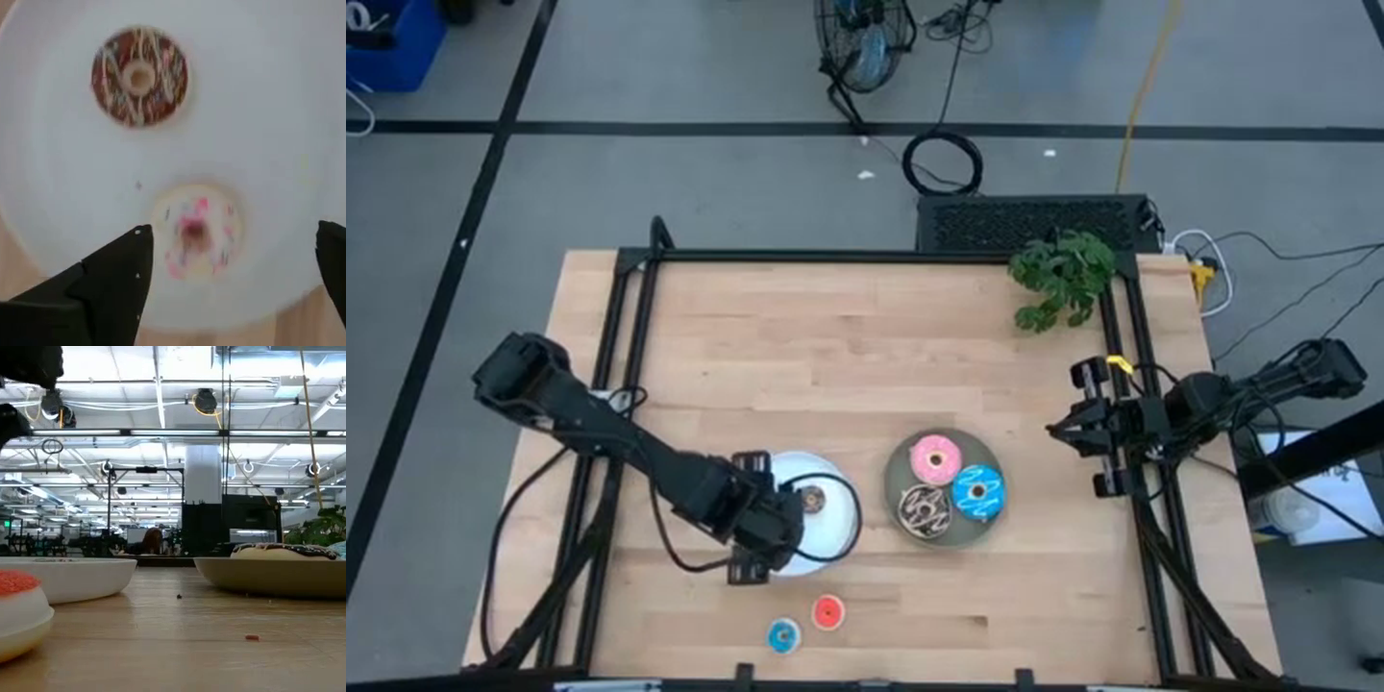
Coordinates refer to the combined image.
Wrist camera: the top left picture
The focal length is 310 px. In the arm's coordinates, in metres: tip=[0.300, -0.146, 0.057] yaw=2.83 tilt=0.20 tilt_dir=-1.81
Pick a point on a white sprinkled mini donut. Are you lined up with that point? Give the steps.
White sprinkled mini donut: pixel (193, 231)
Spot straight below the gripper: (224, 197)
Offset right in the image ≈ -0.016 m
Offset up in the image ≈ -0.018 m
Image right, in the arm's axes = (cos(yaw), sin(yaw)) = (cos(2.83), sin(2.83)) = (-0.952, 0.307)
Image up, in the arm's axes = (-sin(yaw), cos(yaw)) = (-0.307, -0.952)
Move = offset right × image right + offset up × image up = -0.016 × (-0.952, 0.307) + (-0.018) × (-0.307, -0.952) = (0.021, 0.012) m
Goal = tip + move = (0.300, -0.146) + (0.021, 0.012) = (0.321, -0.134) m
Distance to move = √(0.021² + 0.012²) = 0.024 m
Lined up (within 0.02 m)? 0.024 ≥ 0.02, so no
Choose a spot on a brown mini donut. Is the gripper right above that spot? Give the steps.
Brown mini donut: pixel (141, 78)
Spot straight below the gripper: (224, 197)
Offset right in the image ≈ -0.040 m
Offset up in the image ≈ 0.059 m
Image right, in the arm's axes = (cos(yaw), sin(yaw)) = (cos(2.83), sin(2.83)) = (-0.952, 0.307)
Image up, in the arm's axes = (-sin(yaw), cos(yaw)) = (-0.307, -0.952)
Move = offset right × image right + offset up × image up = -0.040 × (-0.952, 0.307) + 0.059 × (-0.307, -0.952) = (0.020, -0.068) m
Goal = tip + move = (0.300, -0.146) + (0.020, -0.068) = (0.320, -0.214) m
Distance to move = √(0.020² + (-0.068)²) = 0.071 m
Lined up (within 0.02 m)? 0.071 ≥ 0.02, so no
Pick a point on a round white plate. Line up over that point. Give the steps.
Round white plate: pixel (327, 106)
Spot straight below the gripper: (224, 197)
Offset right in the image ≈ 0.051 m
Offset up in the image ≈ 0.047 m
Image right, in the arm's axes = (cos(yaw), sin(yaw)) = (cos(2.83), sin(2.83)) = (-0.952, 0.307)
Image up, in the arm's axes = (-sin(yaw), cos(yaw)) = (-0.307, -0.952)
Move = offset right × image right + offset up × image up = 0.051 × (-0.952, 0.307) + 0.047 × (-0.307, -0.952) = (-0.063, -0.029) m
Goal = tip + move = (0.300, -0.146) + (-0.063, -0.029) = (0.237, -0.175) m
Distance to move = √((-0.063)² + (-0.029)²) = 0.069 m
Lined up before moving (within 0.02 m)? 0.069 ≥ 0.02, so no
